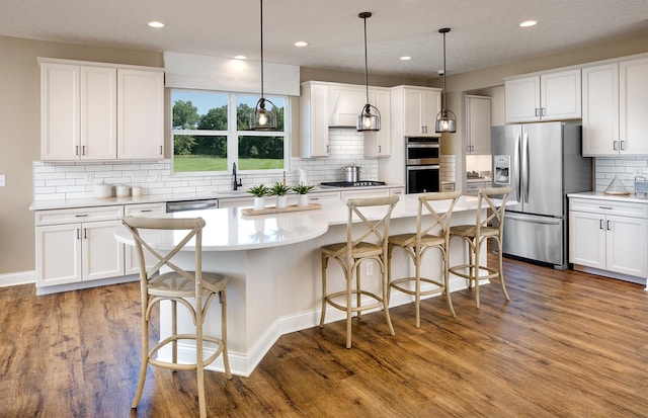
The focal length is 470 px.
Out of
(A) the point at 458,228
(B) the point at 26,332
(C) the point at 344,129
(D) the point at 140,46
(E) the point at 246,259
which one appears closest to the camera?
(E) the point at 246,259

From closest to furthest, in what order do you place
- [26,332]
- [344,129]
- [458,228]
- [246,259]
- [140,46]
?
[246,259], [26,332], [458,228], [140,46], [344,129]

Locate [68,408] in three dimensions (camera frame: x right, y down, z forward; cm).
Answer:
(-135, 105, 247)

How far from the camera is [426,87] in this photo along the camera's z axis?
23.8ft

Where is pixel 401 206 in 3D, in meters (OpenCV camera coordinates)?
(0.69, -0.02, 4.14)

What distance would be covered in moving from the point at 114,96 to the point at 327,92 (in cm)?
276

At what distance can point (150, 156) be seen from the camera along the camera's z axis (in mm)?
5332

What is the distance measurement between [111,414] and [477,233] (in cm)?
312

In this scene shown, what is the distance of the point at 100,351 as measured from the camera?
3.23 m

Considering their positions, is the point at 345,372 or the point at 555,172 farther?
the point at 555,172

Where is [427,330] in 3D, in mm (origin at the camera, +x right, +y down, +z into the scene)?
(792, 928, 3570)

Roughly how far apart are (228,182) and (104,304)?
2365 mm

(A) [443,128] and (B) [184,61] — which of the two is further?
(B) [184,61]

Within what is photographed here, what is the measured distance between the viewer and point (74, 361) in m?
3.07

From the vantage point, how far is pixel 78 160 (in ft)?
16.3

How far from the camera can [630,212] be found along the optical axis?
15.9 feet

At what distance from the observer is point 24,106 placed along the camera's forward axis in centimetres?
496

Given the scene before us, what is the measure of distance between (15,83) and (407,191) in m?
5.00

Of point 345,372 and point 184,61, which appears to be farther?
point 184,61

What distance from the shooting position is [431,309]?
4074mm

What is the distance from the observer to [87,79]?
4.93 m

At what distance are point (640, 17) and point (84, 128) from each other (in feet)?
18.6

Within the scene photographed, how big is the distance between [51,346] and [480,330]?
3.14 m
